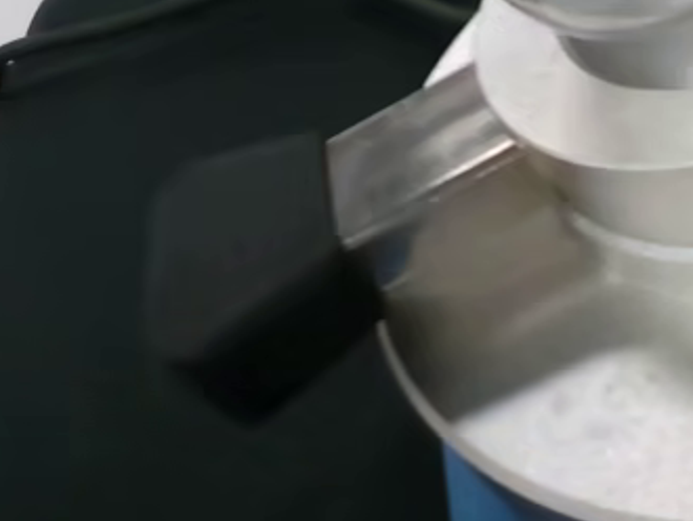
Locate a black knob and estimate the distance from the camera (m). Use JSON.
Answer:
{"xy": [253, 267], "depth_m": 0.185}

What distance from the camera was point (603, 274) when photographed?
180 mm

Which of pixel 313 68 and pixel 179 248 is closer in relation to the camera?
pixel 179 248

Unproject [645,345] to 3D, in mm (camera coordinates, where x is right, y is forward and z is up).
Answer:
(40, 169, -11)

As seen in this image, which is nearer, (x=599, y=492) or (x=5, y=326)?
(x=599, y=492)

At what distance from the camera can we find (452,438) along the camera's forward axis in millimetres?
178

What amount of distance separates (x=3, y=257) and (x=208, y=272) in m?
0.286

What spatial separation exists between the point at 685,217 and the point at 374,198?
0.047 m

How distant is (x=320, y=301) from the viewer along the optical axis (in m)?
0.181

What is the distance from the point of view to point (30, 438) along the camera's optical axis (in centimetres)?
38.3

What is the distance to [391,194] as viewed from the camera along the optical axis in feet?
0.600

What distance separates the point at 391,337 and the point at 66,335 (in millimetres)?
232

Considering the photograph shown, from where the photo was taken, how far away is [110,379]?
0.381 m

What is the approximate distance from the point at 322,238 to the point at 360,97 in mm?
228

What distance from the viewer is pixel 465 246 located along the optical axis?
0.185 m

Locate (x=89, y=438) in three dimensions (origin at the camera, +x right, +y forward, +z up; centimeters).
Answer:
(-7.0, 36.9, -4.9)

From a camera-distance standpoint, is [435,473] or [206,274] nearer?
[206,274]

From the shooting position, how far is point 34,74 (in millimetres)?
537
